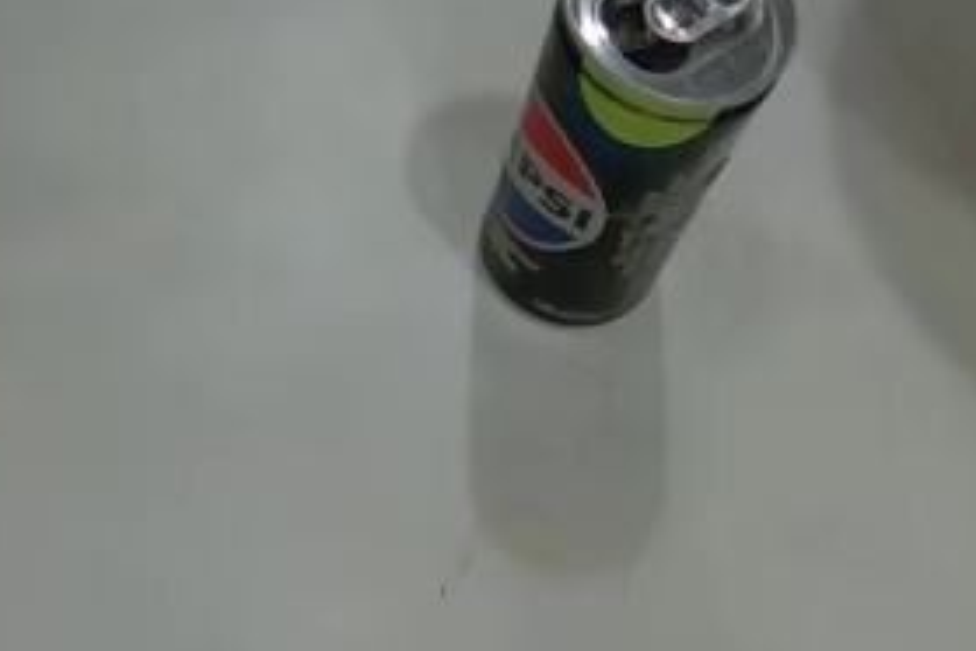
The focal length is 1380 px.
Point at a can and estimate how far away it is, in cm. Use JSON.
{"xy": [655, 54], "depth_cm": 29.0}
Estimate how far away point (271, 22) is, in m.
0.405
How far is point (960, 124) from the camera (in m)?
0.419
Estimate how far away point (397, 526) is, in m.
0.353
